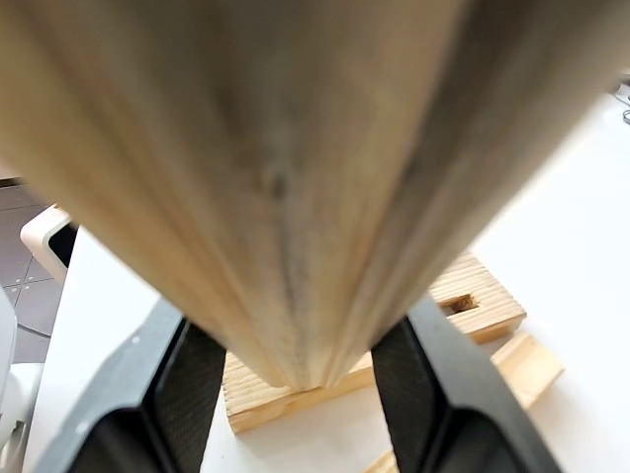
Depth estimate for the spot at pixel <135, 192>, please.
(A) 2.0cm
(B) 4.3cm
B
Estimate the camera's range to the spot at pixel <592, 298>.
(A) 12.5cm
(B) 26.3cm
B
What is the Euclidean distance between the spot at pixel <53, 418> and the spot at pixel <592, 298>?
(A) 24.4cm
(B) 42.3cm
B
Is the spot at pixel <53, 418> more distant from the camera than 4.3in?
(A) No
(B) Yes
B
